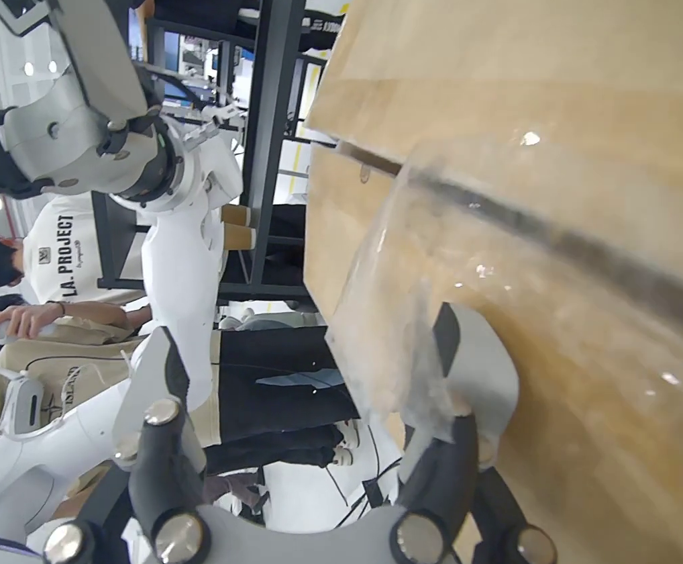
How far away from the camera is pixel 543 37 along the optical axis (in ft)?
0.32

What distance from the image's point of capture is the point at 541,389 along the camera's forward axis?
0.10 m

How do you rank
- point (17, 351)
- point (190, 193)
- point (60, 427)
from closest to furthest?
1. point (190, 193)
2. point (60, 427)
3. point (17, 351)

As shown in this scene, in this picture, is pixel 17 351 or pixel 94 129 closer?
pixel 94 129

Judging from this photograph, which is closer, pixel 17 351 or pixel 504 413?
pixel 504 413

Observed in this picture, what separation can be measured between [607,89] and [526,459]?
4.06 inches

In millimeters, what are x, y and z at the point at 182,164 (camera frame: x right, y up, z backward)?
(-123, 88, -242)

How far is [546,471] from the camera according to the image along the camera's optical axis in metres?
0.09

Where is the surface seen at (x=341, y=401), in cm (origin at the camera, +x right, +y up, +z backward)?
(-0.8, -37.7, -96.7)

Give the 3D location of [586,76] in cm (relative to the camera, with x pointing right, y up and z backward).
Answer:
(6.2, 5.2, -8.4)

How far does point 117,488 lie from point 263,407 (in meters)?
0.86

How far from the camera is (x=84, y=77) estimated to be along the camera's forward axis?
11.4 cm

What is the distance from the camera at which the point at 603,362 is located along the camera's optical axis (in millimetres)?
80

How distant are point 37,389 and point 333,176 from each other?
92.2 cm

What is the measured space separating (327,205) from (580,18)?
182 millimetres

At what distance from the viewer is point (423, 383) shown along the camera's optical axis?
8.6cm

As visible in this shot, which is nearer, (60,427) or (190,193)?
(190,193)

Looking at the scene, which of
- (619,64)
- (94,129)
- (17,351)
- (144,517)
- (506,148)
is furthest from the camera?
(17,351)

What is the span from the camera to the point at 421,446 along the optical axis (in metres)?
0.07

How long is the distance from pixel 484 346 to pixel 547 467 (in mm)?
41

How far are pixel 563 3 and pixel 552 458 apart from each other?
0.13m

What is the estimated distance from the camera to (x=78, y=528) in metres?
0.06

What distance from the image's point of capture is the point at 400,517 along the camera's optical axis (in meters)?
0.06
